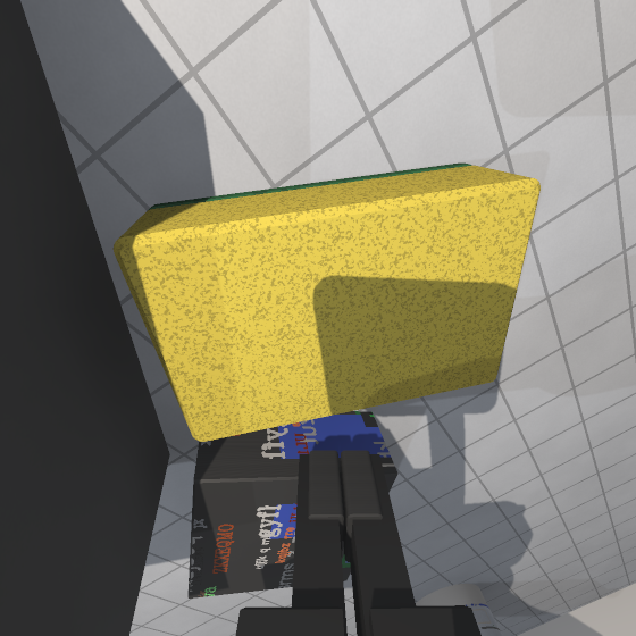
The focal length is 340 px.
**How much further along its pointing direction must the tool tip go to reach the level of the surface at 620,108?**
1.5 inches

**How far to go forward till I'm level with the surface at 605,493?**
3.8 inches

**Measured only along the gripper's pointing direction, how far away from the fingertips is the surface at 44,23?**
0.3 inches

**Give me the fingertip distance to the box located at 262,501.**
1.3 inches

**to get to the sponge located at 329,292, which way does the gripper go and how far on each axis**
Left by 0.2 inches, up by 2.9 inches, back by 0.4 inches

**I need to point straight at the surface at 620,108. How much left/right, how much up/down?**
Right by 3.8 inches, up by 4.8 inches

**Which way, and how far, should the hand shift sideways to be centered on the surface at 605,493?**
Right by 8.5 inches

